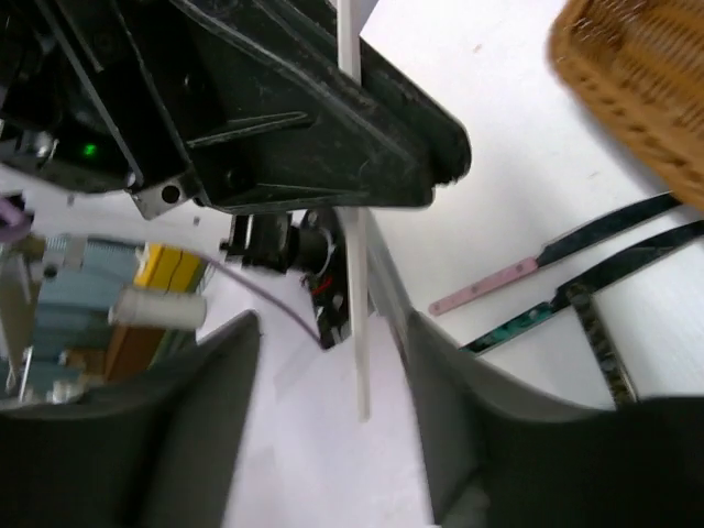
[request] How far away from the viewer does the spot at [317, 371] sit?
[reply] About 566 mm
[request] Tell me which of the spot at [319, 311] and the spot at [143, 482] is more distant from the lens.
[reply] The spot at [319, 311]
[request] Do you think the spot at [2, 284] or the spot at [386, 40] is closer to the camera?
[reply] The spot at [386, 40]
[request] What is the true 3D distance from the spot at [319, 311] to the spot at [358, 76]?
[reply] About 478 mm
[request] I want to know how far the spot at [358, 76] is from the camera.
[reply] About 104 mm
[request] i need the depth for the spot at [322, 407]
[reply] About 542 mm
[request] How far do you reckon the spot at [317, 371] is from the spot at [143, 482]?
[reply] About 514 mm
